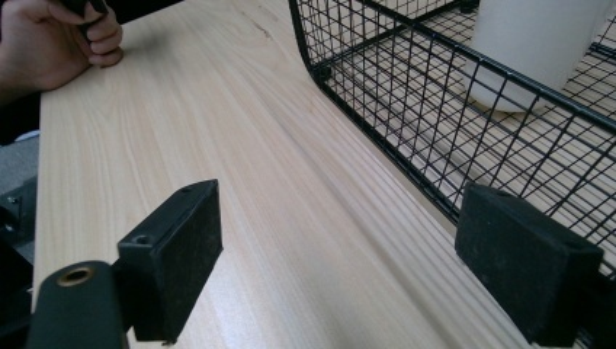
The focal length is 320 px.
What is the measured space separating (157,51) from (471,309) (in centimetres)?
41.7

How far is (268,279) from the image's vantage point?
19.0 centimetres

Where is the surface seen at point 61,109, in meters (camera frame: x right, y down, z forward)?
(-0.269, -0.070, 0.342)

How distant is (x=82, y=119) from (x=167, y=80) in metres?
0.10

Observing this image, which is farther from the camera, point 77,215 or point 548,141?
point 77,215

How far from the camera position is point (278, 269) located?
0.19m

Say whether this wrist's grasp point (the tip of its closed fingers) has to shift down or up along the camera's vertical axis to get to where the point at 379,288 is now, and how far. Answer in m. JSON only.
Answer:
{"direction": "down", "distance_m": 0.058}

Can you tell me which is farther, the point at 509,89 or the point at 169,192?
the point at 169,192

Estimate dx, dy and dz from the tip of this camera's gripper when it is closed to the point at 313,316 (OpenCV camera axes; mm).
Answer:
(-6, 72, 61)

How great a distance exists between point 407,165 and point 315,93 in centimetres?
11.5

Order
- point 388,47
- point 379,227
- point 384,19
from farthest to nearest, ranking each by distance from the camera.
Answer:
point 384,19 > point 388,47 > point 379,227

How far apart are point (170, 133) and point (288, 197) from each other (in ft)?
0.46

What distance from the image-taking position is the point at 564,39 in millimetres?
177

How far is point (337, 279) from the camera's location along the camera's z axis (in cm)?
18.4

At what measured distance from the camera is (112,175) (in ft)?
0.88

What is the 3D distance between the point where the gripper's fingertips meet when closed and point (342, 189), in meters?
0.11

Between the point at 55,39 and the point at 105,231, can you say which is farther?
the point at 55,39

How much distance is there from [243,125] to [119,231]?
0.13 metres

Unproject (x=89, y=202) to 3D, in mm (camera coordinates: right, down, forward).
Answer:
(-175, 23, 252)

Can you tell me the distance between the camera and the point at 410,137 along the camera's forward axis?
0.782ft

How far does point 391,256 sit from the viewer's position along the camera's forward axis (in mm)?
187

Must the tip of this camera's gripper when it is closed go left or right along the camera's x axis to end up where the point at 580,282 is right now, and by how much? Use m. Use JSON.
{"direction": "right", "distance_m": 0.043}

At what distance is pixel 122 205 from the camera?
245 mm

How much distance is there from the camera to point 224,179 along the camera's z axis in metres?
0.24

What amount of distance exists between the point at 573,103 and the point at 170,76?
0.35 m

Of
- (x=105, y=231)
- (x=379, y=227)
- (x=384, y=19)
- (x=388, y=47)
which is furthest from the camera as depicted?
(x=384, y=19)

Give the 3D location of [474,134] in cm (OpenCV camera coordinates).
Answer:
(12.2, -2.9, 22.9)
